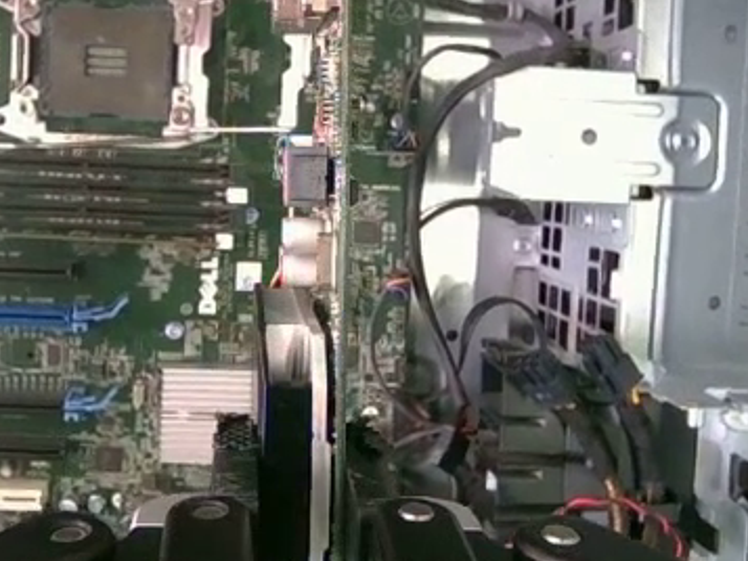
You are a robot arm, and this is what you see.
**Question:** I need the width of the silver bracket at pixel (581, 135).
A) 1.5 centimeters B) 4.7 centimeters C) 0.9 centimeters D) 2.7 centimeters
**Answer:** B

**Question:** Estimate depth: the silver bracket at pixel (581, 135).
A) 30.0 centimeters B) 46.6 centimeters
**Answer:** A

